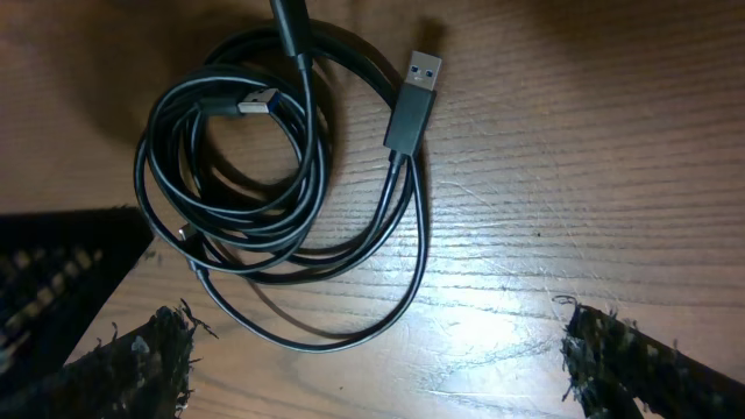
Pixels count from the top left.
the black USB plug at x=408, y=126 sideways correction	1.5 centimetres to the right.
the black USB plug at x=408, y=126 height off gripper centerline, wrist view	3.8 centimetres up.
